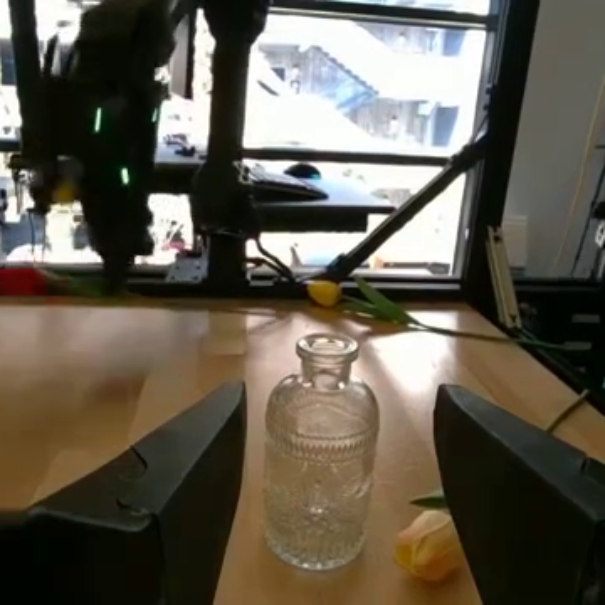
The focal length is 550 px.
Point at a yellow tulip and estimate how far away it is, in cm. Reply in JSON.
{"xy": [429, 555], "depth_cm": 30.6}
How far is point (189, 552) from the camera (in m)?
0.07
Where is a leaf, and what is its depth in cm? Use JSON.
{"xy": [387, 308], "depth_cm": 75.8}
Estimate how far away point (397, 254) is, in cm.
91.6
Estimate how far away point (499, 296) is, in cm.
78.4
